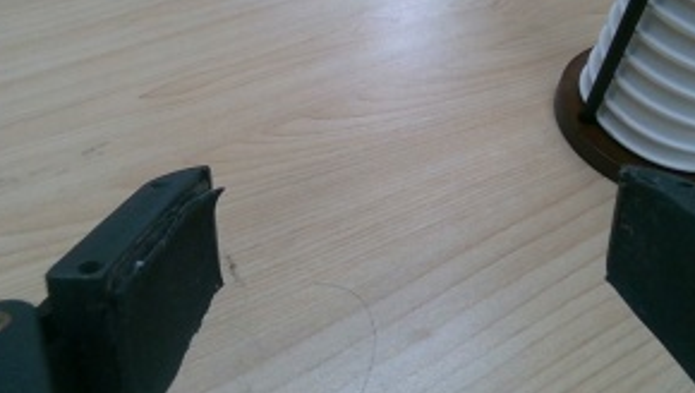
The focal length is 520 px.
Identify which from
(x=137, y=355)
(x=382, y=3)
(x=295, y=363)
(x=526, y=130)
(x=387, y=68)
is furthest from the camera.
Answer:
(x=382, y=3)

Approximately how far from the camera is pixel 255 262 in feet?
0.706

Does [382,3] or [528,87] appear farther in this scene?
[382,3]

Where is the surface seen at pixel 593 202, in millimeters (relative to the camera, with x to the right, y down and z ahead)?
(111, 3, 233)

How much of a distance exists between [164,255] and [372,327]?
0.133 meters

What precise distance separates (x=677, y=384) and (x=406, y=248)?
0.109 m

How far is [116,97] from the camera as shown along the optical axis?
0.272m

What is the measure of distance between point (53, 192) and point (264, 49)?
133 millimetres

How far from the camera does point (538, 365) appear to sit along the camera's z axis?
0.190m

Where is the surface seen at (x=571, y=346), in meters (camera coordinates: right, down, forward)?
(0.083, 0.056, 0.194)

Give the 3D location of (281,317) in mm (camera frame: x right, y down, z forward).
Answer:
(-25, 46, 202)

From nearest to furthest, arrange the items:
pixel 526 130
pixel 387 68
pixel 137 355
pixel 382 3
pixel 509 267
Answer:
pixel 137 355 → pixel 509 267 → pixel 526 130 → pixel 387 68 → pixel 382 3

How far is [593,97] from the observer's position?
0.773 ft

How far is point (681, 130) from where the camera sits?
21.4 centimetres

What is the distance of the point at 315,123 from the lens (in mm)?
262

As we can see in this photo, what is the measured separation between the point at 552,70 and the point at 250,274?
0.200 metres

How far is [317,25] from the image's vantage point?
1.019 feet

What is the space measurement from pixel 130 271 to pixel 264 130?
0.638 feet

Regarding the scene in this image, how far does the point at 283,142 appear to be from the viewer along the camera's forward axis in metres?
0.254

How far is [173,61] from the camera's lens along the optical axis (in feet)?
0.951

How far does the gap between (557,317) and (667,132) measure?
95mm

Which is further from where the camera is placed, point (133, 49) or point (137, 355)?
point (133, 49)
